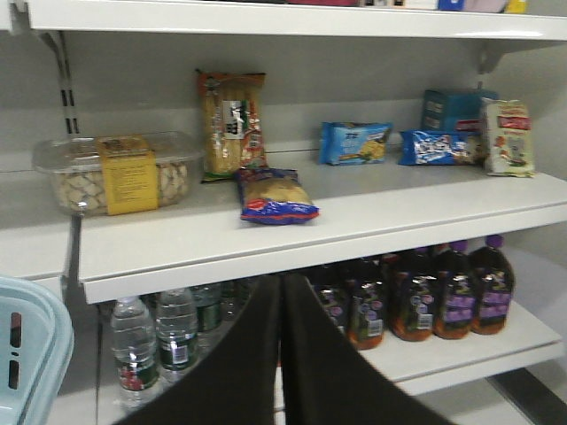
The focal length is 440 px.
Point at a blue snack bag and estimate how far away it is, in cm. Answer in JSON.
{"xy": [349, 143], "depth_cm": 91.7}
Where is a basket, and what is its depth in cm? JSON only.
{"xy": [36, 329], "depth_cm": 36.9}
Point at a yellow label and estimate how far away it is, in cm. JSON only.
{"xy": [127, 155], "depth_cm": 63.9}
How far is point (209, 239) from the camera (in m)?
0.608
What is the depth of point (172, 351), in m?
0.681
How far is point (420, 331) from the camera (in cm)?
86.6
